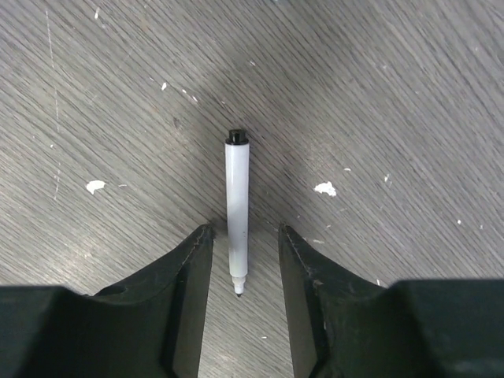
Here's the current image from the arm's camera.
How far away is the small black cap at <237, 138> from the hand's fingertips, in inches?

The distance separating the small black cap at <237, 138> from the fingertips is 1.8 in.

